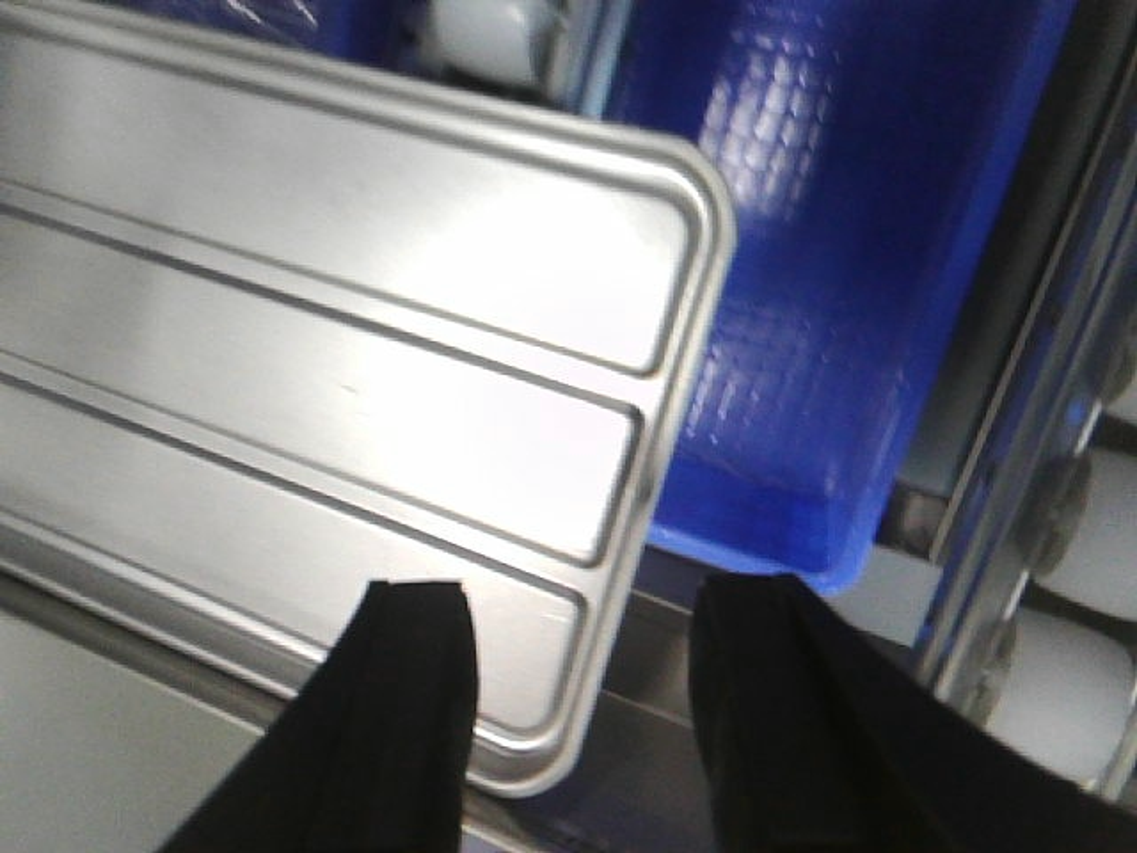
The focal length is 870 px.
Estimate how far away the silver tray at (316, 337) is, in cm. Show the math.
Physical span ≈ 13.2 cm
Edges: (239, 673), (377, 74)
Span in the image = √((377 − 239)² + (673 − 74)²) = 615 px
Depth = focal length × physical span ÷ span in the image = 870 × 13.2 ÷ 615 = 18.7 cm
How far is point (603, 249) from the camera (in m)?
0.16
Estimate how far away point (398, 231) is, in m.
0.17
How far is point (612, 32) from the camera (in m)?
0.23
